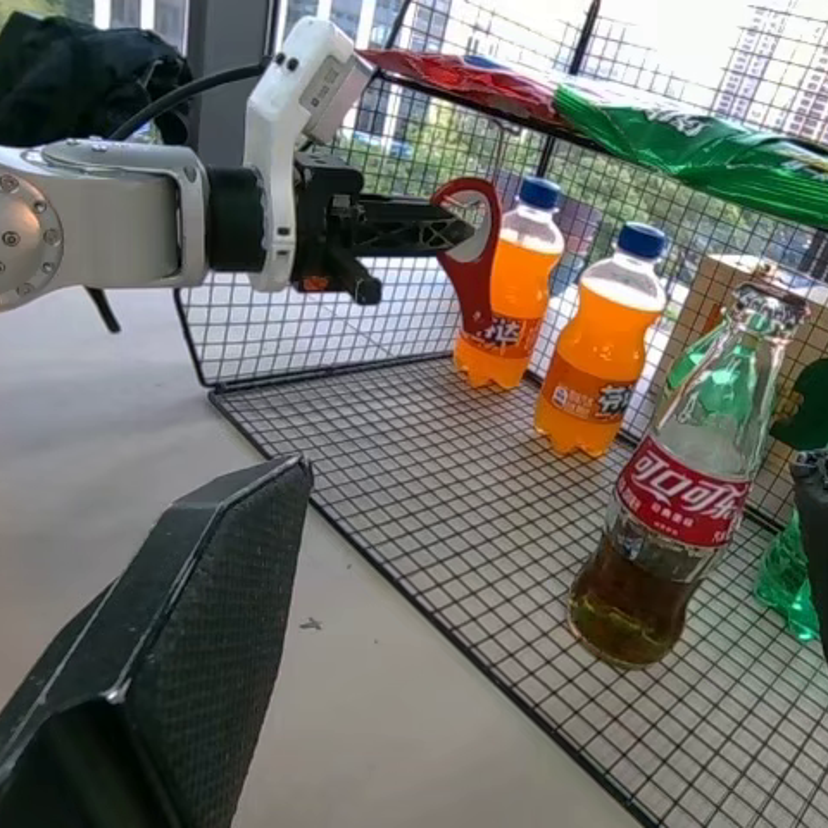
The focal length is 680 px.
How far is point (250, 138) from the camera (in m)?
0.299
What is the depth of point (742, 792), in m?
0.267
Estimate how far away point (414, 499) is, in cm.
38.2
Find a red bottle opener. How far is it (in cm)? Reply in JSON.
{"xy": [466, 263], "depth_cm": 39.1}
